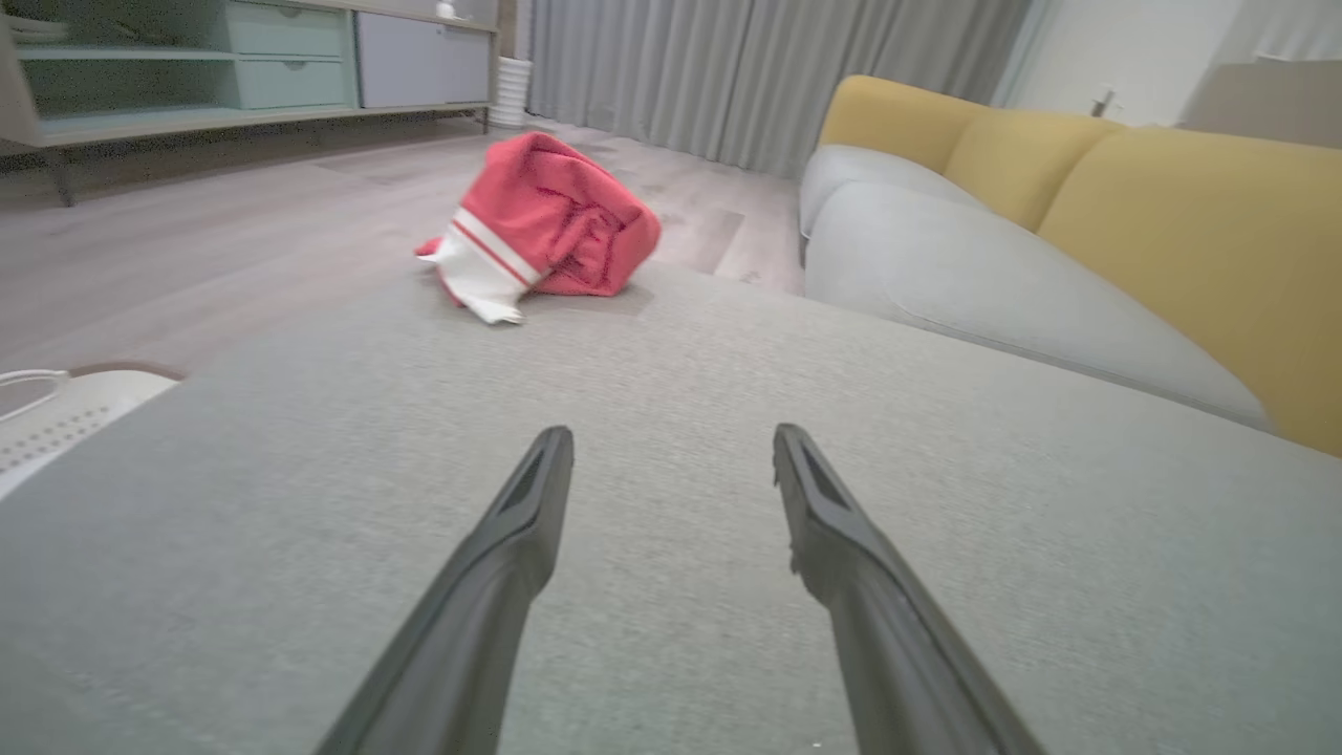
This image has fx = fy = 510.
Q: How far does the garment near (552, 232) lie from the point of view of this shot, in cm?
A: 35.8cm.
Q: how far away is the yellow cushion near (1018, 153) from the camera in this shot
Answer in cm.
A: 171.8cm.
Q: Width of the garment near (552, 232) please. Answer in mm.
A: 120mm.
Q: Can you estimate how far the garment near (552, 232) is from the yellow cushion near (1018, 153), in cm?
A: 200.5cm.
